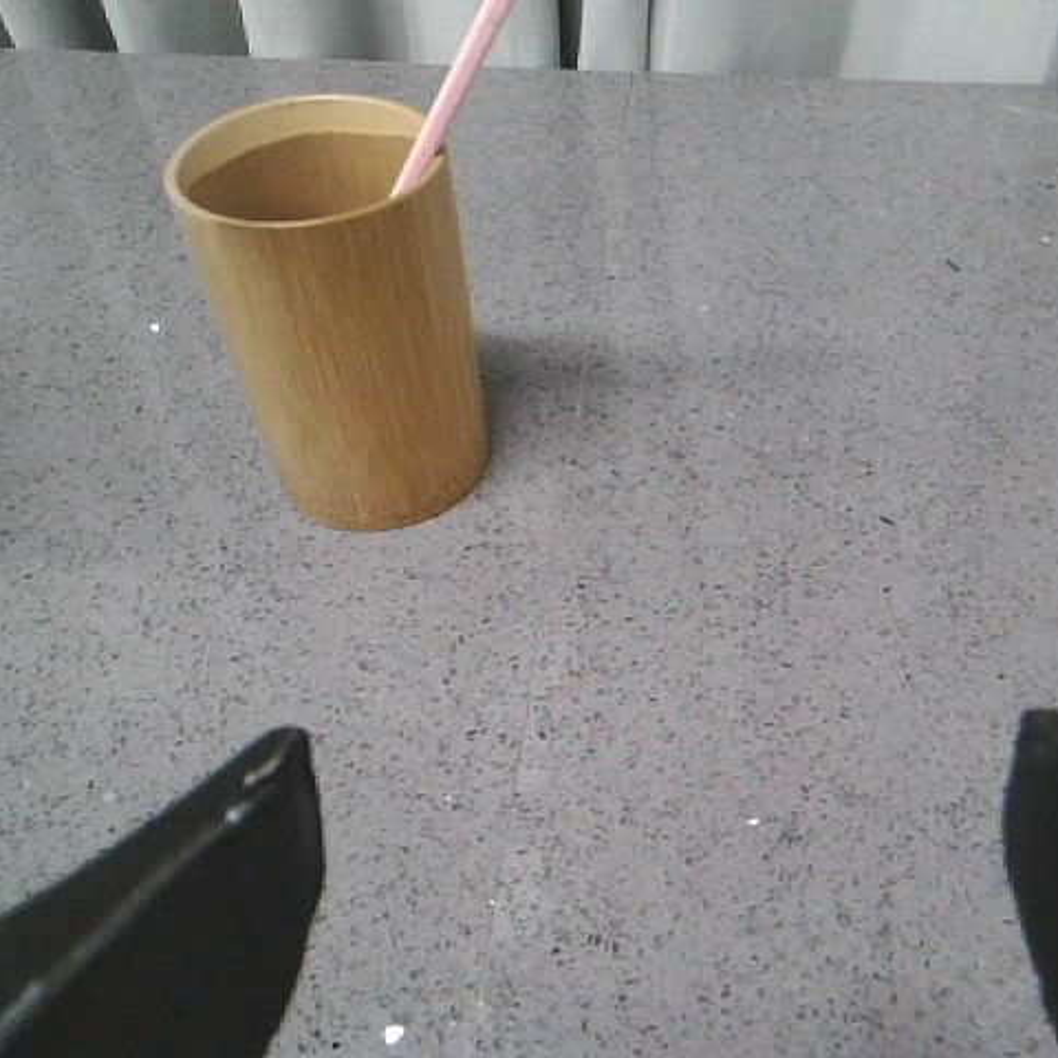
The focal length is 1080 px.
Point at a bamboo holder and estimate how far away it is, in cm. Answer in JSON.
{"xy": [331, 276], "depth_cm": 31.2}
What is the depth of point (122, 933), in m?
0.075
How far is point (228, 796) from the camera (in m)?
0.095
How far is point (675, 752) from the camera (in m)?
0.335
